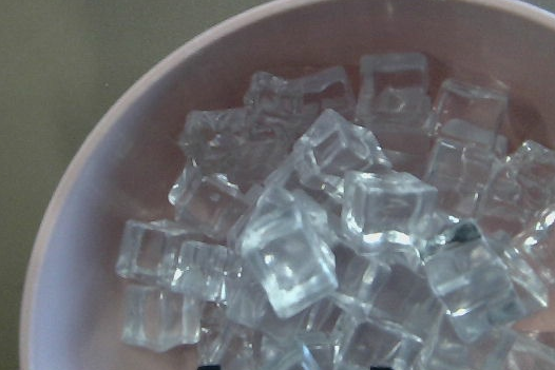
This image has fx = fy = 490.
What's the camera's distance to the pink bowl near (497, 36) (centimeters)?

13.8

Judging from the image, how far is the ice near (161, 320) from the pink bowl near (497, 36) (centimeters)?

15.0

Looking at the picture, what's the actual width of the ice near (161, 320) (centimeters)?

2.8

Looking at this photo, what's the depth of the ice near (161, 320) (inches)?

7.2

